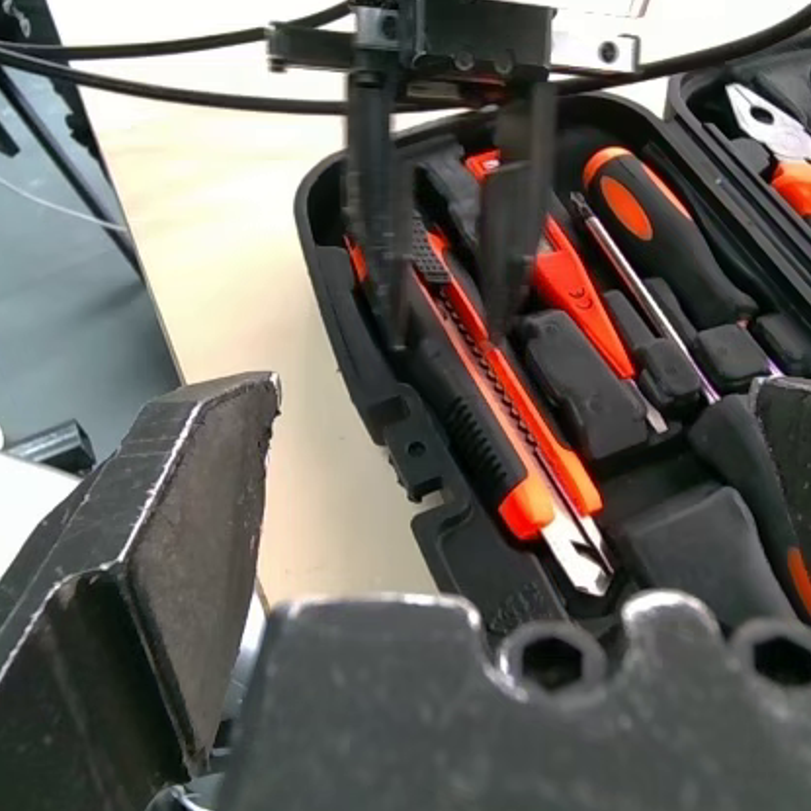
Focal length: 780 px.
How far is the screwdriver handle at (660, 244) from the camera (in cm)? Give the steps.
True span ≈ 2.3 cm
Opposite edges: (634, 264), (692, 221)
Span in pixels = √((692 − 634)² + (264 − 221)²) = 72 px
Depth = focal length × true span / span in pixels = 780 × 2.3 / 72 = 24.9 cm
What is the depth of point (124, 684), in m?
0.062
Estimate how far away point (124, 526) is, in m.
0.061
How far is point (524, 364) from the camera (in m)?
0.235
